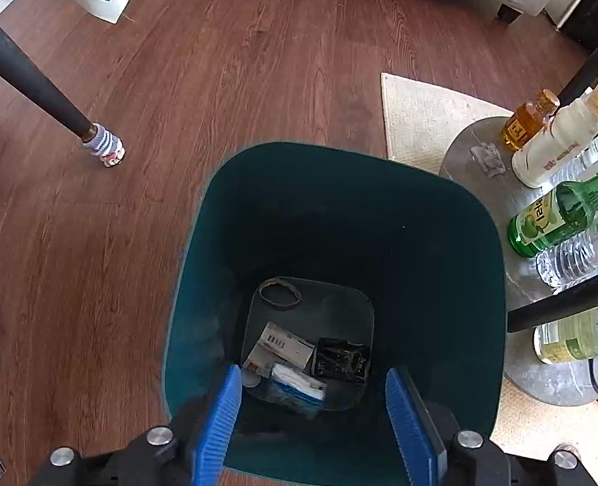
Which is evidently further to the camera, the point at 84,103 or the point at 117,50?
the point at 117,50

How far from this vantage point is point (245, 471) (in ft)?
0.532

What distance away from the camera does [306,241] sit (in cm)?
39.0

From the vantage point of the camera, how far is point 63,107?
0.389 meters

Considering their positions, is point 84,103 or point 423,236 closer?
point 423,236

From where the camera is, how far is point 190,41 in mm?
691

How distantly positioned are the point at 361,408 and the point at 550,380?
269 mm

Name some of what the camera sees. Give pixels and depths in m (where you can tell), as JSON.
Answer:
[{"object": "blue-and-white tissue packet", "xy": [296, 389], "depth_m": 0.416}, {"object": "rubber band", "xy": [280, 294]}, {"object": "low round grey stone-look table", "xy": [496, 190], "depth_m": 0.434}, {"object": "small printed white carton", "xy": [279, 347], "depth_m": 0.450}, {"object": "green glass bottle", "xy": [568, 207]}, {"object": "black foil wrapper", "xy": [342, 358], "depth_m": 0.436}]

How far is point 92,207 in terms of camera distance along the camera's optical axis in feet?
1.712

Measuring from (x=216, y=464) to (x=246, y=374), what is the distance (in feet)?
1.247

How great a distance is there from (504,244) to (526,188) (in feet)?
0.402

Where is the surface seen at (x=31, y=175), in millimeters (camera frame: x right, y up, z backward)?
(-547, 156, -539)

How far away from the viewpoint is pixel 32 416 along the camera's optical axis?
0.384m

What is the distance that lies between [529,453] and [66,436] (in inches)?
30.77

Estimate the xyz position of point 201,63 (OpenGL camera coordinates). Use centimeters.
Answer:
(-21.3, 39.9, -66.2)

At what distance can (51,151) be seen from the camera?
1.844 ft

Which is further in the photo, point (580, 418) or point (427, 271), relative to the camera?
point (580, 418)

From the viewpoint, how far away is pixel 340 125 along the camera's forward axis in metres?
0.617
